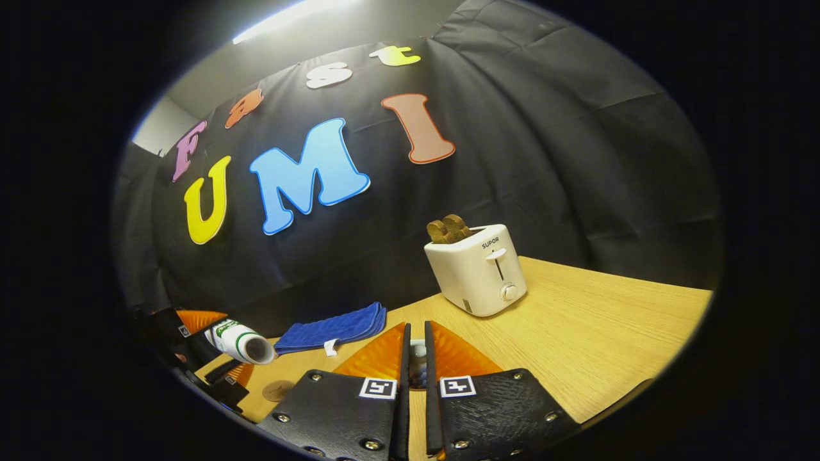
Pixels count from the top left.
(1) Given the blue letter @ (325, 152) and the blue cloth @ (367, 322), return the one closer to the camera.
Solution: the blue cloth
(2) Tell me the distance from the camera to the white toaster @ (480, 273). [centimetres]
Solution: 29.8 cm
